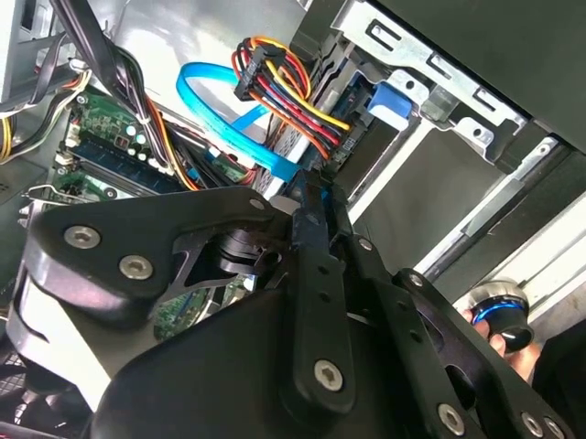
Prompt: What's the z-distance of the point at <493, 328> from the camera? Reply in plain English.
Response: That's 374 mm.

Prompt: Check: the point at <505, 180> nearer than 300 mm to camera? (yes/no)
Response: yes

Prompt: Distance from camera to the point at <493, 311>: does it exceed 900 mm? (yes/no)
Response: no

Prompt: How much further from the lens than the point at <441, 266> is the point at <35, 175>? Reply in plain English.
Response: Around 146 mm deeper.

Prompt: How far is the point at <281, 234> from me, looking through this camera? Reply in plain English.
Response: Maybe 112 mm.

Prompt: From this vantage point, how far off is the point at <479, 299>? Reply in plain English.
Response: The point at <479, 299> sits about 396 mm away.

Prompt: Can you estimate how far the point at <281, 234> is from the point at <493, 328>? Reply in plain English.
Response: 355 mm or so.

